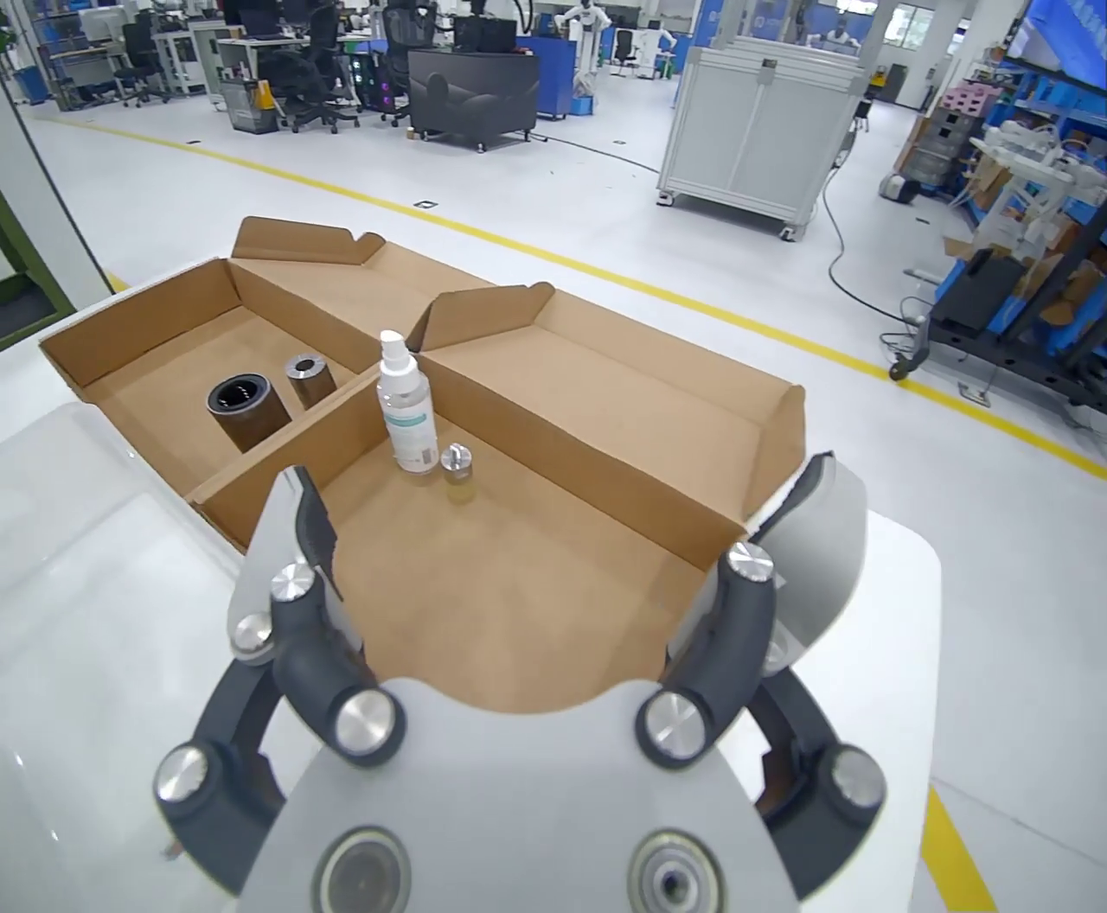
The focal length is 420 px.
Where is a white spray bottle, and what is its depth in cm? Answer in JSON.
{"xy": [401, 388], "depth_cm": 30.8}
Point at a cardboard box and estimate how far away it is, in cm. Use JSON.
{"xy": [624, 448], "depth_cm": 33.5}
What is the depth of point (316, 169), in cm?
288.6
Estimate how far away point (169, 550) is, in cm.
32.6
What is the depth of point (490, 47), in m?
3.250
